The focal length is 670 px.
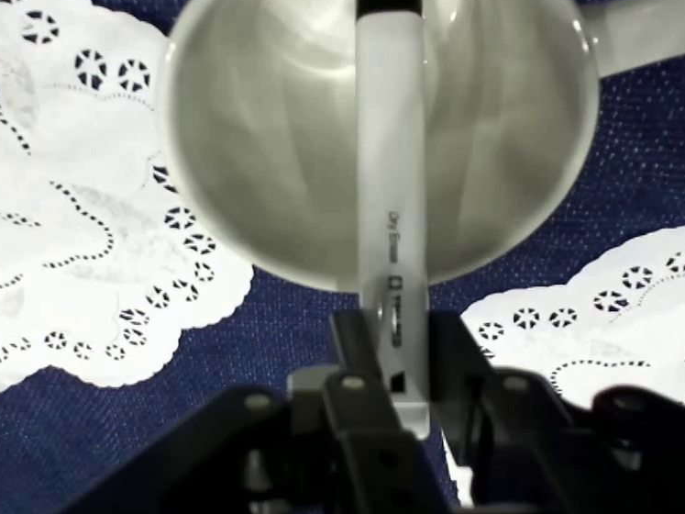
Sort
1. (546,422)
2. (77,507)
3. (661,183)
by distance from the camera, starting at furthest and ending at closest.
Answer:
(661,183), (546,422), (77,507)

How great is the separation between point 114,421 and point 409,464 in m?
0.316

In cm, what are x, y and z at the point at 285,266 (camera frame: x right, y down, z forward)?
(-1.5, 0.3, 17.3)

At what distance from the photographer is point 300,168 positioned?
18.2 centimetres

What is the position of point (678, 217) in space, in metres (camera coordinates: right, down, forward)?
(0.130, -0.015, 0.279)

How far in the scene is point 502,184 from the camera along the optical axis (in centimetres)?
17.3

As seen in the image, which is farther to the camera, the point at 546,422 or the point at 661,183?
the point at 661,183

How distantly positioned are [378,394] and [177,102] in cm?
7.7

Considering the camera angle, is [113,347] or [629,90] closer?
[629,90]

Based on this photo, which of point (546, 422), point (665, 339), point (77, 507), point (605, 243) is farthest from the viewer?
point (665, 339)

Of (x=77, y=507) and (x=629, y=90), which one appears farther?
(x=629, y=90)

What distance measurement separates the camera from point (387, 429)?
10.9cm

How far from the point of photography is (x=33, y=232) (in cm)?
27.5

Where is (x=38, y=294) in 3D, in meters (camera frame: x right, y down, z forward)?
(-0.142, 0.017, 0.301)

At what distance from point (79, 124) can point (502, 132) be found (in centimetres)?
15.4

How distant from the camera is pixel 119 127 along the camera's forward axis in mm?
242

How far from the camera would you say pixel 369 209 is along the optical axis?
0.524 feet

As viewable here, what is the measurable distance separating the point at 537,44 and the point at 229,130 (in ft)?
0.237

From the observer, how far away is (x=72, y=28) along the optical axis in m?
0.218

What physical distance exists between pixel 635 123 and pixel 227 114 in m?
0.159

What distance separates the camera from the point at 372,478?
93 mm

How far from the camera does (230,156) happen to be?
0.167 m

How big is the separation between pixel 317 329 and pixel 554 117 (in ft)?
0.615
